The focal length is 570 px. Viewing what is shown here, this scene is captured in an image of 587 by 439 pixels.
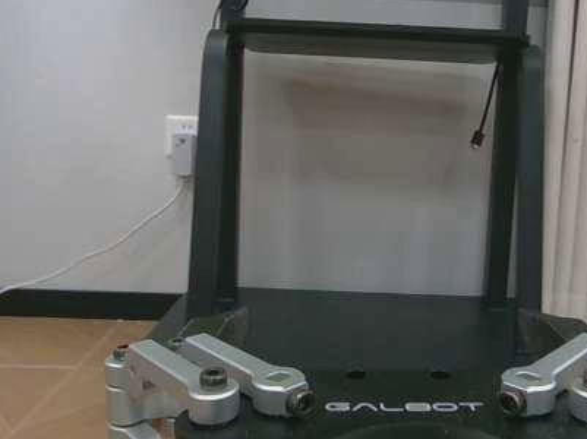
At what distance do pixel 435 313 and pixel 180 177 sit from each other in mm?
586

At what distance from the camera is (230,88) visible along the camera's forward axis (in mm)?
1051

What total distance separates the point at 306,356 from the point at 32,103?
30.51 inches

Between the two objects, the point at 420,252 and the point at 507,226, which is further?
the point at 420,252

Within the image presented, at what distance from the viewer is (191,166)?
117.3 centimetres

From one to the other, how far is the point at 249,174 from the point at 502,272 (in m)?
0.549

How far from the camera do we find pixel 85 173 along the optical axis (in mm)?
1230

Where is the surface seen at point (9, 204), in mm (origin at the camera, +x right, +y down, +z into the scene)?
(-583, -34, 1249)

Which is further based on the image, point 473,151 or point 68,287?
point 68,287

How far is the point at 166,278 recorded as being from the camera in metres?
1.263

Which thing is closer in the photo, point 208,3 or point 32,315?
point 208,3

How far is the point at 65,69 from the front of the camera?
119.4cm

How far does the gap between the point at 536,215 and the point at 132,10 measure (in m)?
0.869

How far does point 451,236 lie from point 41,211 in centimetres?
86.2

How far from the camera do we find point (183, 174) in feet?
3.895

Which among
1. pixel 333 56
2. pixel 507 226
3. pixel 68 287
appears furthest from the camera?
pixel 68 287

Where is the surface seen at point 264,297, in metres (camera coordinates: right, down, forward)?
(-0.055, 0.154, 1.158)

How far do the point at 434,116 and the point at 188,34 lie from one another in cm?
53.1

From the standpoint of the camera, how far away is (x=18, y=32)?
3.890ft

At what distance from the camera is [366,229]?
4.013 feet

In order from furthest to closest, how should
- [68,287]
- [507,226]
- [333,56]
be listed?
[68,287]
[333,56]
[507,226]

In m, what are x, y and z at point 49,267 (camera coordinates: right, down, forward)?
(-0.509, 0.098, 1.269)

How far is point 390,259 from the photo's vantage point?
1.232m
